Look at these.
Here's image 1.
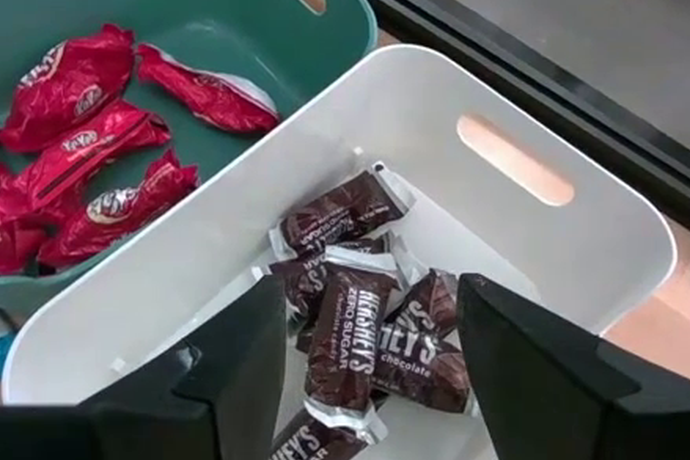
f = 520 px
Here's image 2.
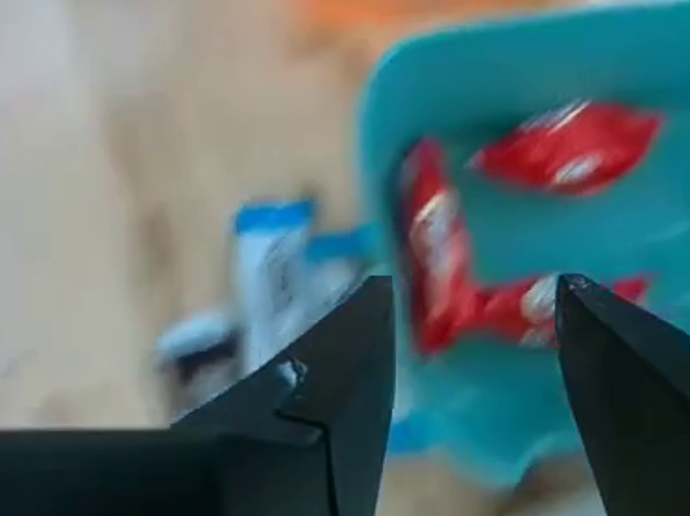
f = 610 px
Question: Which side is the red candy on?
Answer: right

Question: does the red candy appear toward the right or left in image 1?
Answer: left

